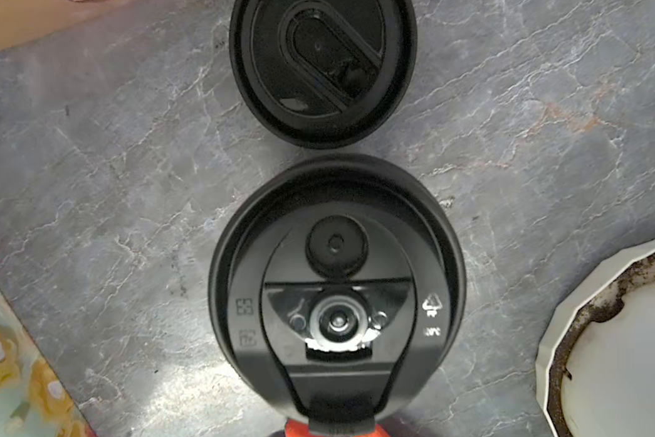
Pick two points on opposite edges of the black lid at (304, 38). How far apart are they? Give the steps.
Physical size ~ 8.4 cm
Edge pixels: (231, 33), (415, 46)
Size in pixels = sqrt((415 - 231)**2 + (46 - 33)**2) = 184 px
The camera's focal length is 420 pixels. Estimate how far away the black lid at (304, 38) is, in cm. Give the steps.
Depth = focal length * physical size / size in pixels = 420 * 8.4 / 184 = 19.2 cm
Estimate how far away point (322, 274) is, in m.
0.13
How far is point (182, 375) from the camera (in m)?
0.28
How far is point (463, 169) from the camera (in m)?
0.24
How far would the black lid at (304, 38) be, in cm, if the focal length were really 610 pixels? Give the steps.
Depth = focal length * physical size / size in pixels = 610 * 8.4 / 184 = 27.8 cm
